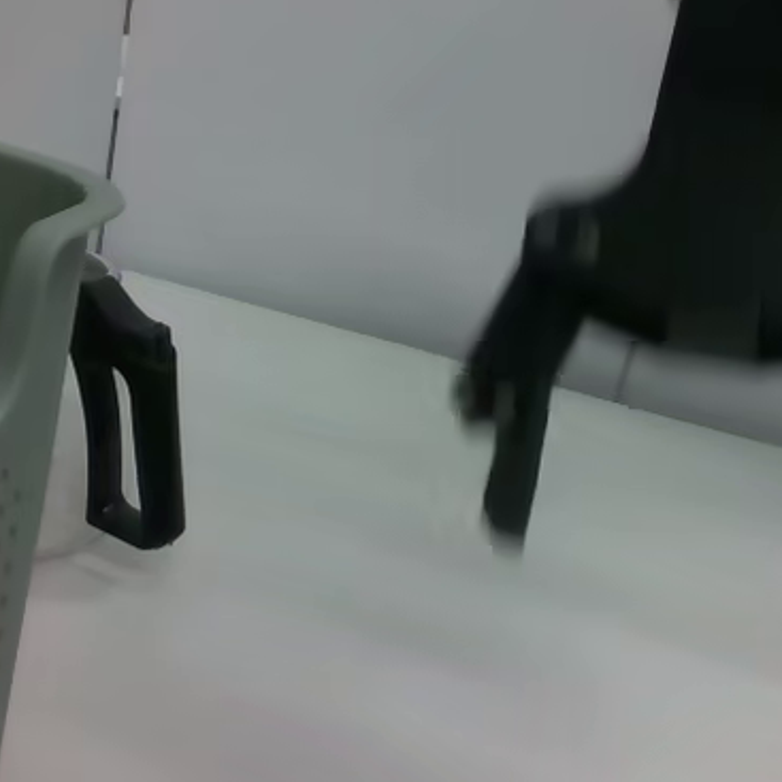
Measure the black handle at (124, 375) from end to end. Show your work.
True span ≈ 10.8 cm
Edge pixels: (119, 283), (134, 547)
Apparent span = sqrt((134 - 119)^2 + (547 - 283)^2) = 264 px
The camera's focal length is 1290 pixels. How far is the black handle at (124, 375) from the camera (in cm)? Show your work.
Distance = focal length * true span / apparent span = 1290 * 10.8 / 264 = 52.8 cm
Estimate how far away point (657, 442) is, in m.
0.84
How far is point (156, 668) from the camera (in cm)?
48.8
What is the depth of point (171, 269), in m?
0.95
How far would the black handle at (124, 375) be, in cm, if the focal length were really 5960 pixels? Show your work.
Distance = focal length * true span / apparent span = 5960 * 10.8 / 264 = 243.8 cm
